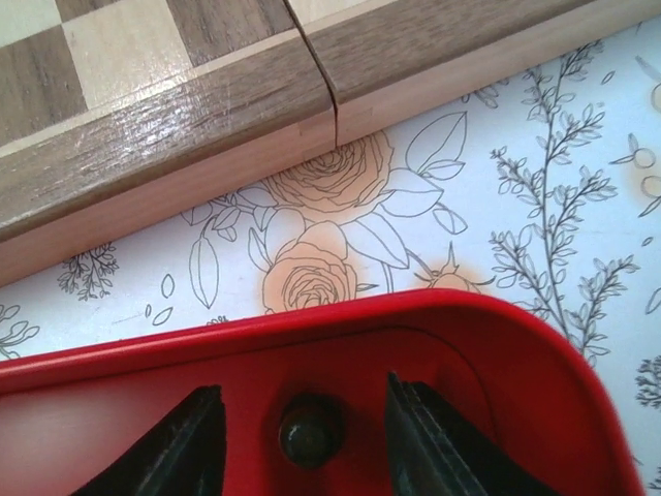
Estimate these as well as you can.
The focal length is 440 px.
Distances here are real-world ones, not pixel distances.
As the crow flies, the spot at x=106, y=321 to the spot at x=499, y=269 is 110 millimeters.
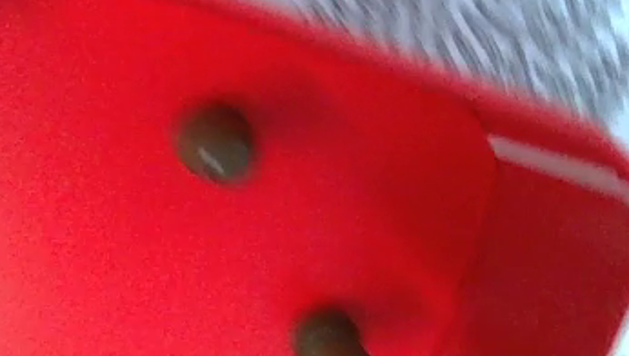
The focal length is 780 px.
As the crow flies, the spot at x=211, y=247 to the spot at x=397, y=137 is 47 millimeters.
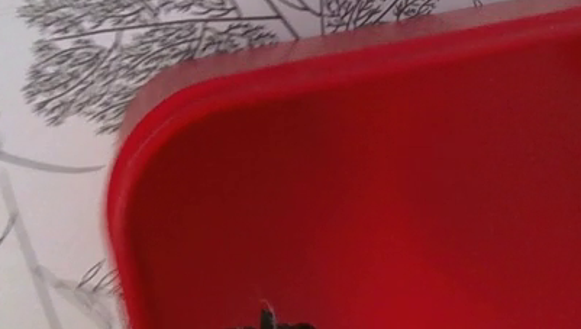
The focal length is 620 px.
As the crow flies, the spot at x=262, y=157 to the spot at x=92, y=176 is 40 millimeters.
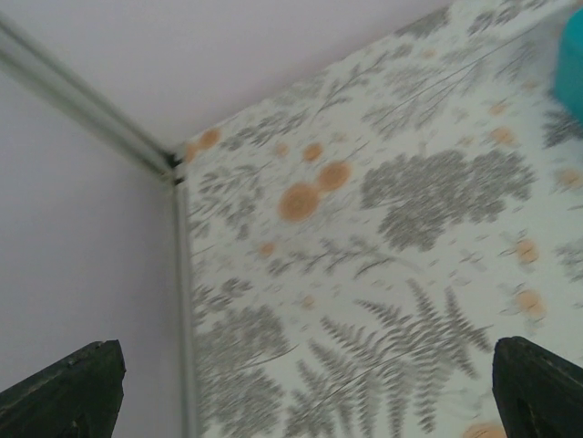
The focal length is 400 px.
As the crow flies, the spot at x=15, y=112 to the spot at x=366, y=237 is 321 millimeters.
